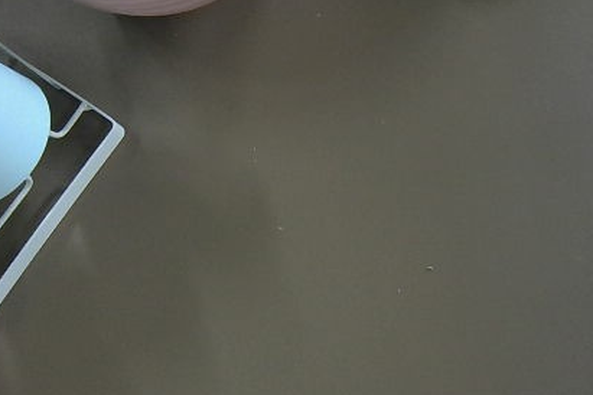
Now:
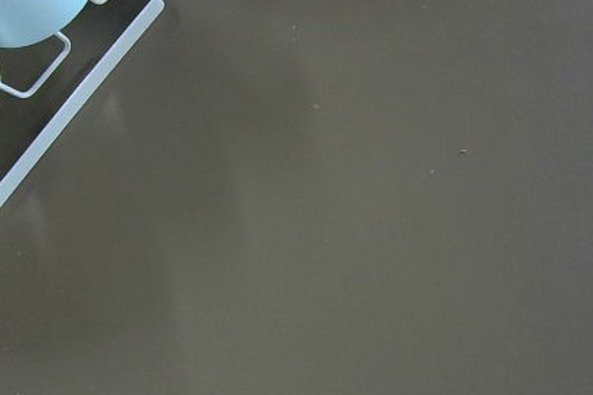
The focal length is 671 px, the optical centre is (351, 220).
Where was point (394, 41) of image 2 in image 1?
[355, 158]
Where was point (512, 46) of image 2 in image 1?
[472, 159]
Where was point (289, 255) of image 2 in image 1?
[260, 384]
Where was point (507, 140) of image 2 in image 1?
[471, 255]
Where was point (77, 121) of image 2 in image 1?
[43, 255]
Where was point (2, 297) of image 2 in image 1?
out of view
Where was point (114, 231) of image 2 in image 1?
[84, 366]
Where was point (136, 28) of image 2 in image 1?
[97, 158]
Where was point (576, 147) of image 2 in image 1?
[541, 259]
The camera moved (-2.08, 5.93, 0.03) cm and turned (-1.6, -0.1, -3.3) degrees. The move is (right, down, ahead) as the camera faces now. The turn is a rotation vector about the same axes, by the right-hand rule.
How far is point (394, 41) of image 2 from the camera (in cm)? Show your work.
In image 1: (355, 158)
Lens distortion: small
Corrected for the turn = (355, 158) rotated by (1.6, 0.1, 3.3) degrees = (360, 139)
Shift in y = 139 - 41 = 98 px
Pixels from centre = 139 - 220 = -81 px
Depth = (focal length * move down - pixels from centre * move ahead) / shift = (671 * 5.93 - (-81) * 0.03) / 98 = (3979.03 - (-2.43)) / 98 = 3981.46 / 98 = 40.6 cm
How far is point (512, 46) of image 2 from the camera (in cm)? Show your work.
In image 1: (472, 159)
Lens distortion: small
Corrected for the turn = (472, 159) rotated by (1.6, 0.1, 3.3) degrees = (477, 147)
Shift in y = 147 - 46 = 101 px
Pixels from centre = 147 - 220 = -73 px
Depth = (focal length * move down - pixels from centre * move ahead) / shift = (671 * 5.93 - (-73) * 0.03) / 101 = (3979.03 - (-2.19)) / 101 = 3981.22 / 101 = 39.4 cm
